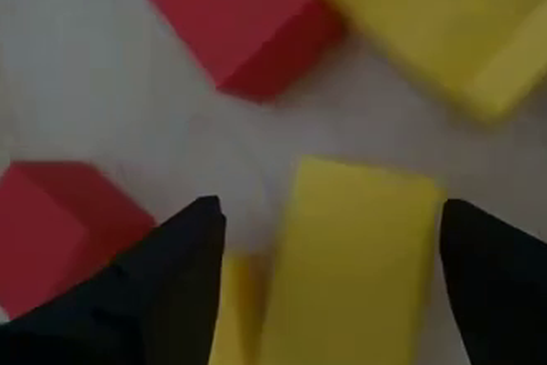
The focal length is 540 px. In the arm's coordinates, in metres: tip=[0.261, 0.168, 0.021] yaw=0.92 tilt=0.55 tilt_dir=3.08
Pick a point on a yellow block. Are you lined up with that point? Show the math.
Yellow block: pixel (342, 277)
Where the gripper would land: (331, 220)
Gap right in the image ≈ 0.004 m
Gap up in the image ≈ -0.010 m
Image right, in the arm's axes = (cos(yaw), sin(yaw)) = (cos(0.92), sin(0.92)) = (0.606, 0.796)
Image up, in the arm's axes = (-sin(yaw), cos(yaw)) = (-0.796, 0.606)
Move = gap right × image right + gap up × image up = 0.004 × (0.606, 0.796) + (-0.010) × (-0.796, 0.606) = (0.010, -0.003) m
Goal = tip + move = (0.261, 0.168) + (0.010, -0.003) = (0.271, 0.165) m
Distance to move = √(0.010² + (-0.003)²) = 0.010 m
Lined up (within 0.02 m)? 0.010 < 0.02, so yes
